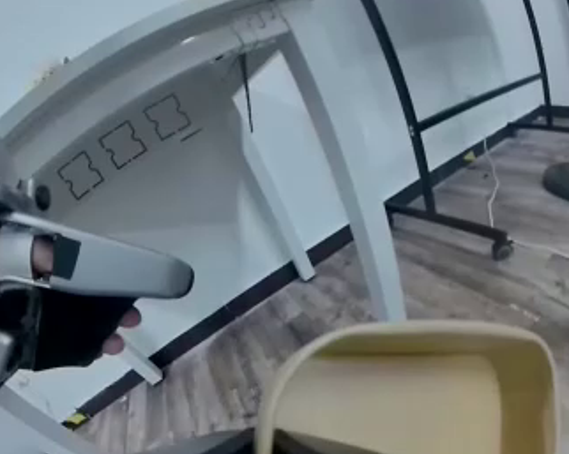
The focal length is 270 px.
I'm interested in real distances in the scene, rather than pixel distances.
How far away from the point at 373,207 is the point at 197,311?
788 mm

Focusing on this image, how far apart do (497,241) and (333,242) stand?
24.27 inches

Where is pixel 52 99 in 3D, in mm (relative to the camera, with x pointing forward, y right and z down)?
(236, -246, -156)

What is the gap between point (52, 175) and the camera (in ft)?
1.403

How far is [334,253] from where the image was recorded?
1151 millimetres

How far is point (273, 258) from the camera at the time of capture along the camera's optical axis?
1048 millimetres

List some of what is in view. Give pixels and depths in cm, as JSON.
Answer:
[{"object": "shallow tray", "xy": [423, 410], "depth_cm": 11.7}]

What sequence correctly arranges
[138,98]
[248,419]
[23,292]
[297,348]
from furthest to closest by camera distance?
[297,348] → [248,419] → [138,98] → [23,292]

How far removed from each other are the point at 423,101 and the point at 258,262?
1.056 meters

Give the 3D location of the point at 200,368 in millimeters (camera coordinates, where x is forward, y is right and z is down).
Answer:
(851, -310, 507)

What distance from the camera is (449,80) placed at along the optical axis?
1.235 meters

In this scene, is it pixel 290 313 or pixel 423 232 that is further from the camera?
pixel 423 232

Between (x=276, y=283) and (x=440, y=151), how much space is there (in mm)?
1064

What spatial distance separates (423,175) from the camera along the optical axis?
869mm

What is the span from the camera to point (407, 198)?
1254 mm

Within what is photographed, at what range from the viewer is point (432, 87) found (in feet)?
3.925

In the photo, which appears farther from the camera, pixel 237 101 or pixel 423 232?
pixel 423 232

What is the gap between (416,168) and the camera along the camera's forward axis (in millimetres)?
1249
